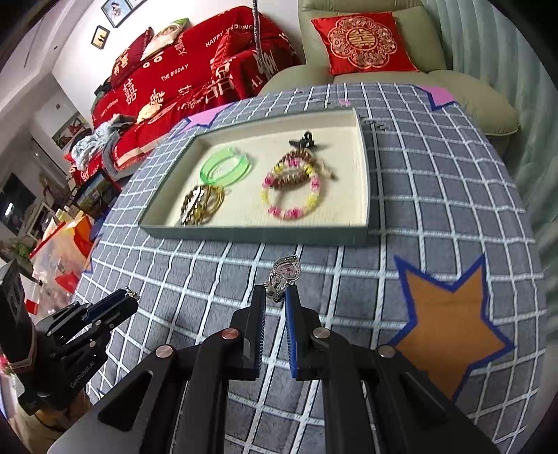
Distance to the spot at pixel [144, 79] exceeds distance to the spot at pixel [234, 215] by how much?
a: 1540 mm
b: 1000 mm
b: 1000 mm
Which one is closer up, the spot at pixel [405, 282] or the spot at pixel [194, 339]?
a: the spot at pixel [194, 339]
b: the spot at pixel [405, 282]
b: the spot at pixel [405, 282]
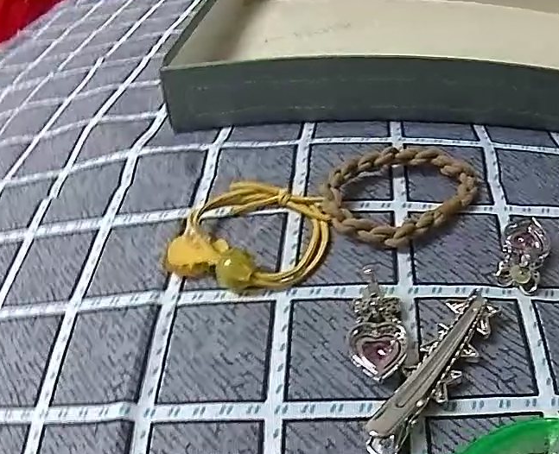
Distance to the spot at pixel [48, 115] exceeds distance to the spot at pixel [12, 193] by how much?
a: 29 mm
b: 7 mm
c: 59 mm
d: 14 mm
c: 59 mm
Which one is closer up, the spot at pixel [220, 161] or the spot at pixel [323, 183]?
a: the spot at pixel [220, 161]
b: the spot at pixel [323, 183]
b: the spot at pixel [323, 183]
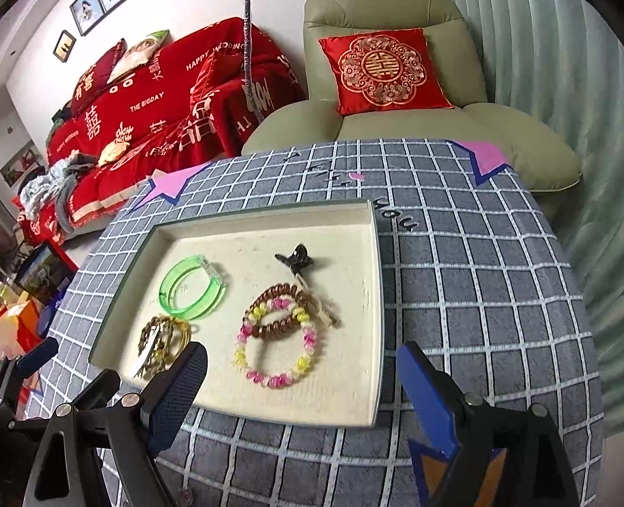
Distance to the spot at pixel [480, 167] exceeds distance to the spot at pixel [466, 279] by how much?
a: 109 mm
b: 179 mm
a: 109 mm
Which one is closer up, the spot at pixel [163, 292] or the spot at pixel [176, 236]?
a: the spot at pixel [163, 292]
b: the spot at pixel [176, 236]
a: the spot at pixel [163, 292]
